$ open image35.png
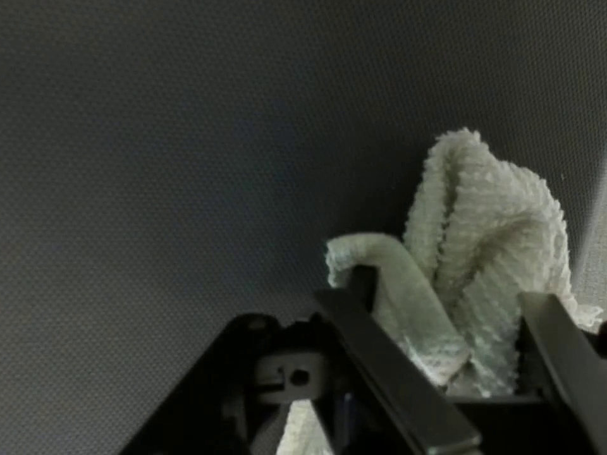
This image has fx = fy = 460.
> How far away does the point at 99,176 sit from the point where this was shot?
13.0 centimeters.
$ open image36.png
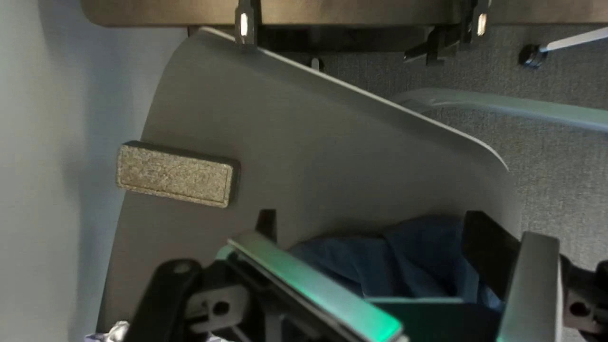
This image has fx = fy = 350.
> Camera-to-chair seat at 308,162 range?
40.0 centimeters.
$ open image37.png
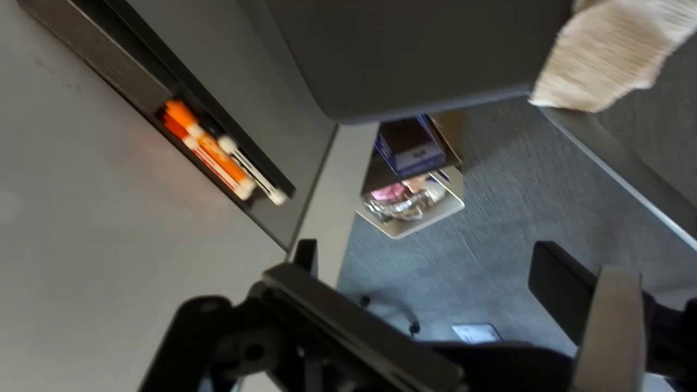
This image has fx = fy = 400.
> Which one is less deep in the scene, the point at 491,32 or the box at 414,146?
The point at 491,32.
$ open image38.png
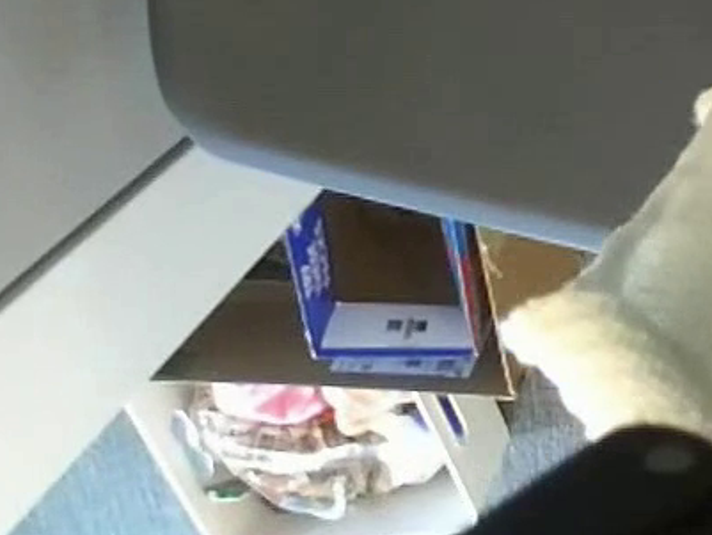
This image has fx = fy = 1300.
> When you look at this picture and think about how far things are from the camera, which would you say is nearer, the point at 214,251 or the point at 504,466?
The point at 214,251.
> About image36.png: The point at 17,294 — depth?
44.0 centimeters.
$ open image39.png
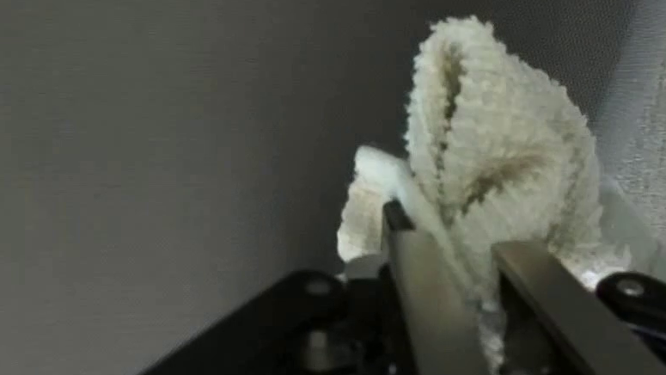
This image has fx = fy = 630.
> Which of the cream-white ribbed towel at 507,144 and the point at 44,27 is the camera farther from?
The point at 44,27.
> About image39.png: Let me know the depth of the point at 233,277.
33.8 centimeters.
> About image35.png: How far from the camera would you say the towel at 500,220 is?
12.9 centimeters.
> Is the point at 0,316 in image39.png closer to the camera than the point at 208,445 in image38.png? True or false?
True.
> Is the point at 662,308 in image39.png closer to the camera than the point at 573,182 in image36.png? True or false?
True.
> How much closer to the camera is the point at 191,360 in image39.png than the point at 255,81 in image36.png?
29.7 centimeters.
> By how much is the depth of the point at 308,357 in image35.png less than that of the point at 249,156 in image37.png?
31.6 centimeters.
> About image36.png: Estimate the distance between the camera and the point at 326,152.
39.7 centimeters.
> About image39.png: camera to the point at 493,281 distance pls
13.5 centimeters.
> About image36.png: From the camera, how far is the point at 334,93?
38.9 centimeters.
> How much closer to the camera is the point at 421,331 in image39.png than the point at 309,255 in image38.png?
125.8 centimeters.
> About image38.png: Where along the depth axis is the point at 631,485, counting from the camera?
11.3 centimeters.
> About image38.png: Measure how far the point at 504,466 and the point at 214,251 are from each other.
100.4 centimeters.
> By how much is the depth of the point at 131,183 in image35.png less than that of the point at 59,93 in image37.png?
22.7 centimeters.
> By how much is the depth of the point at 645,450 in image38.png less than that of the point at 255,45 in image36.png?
26.7 centimeters.
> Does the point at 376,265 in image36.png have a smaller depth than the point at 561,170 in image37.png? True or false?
True.
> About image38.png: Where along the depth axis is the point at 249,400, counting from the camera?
167.5 centimeters.
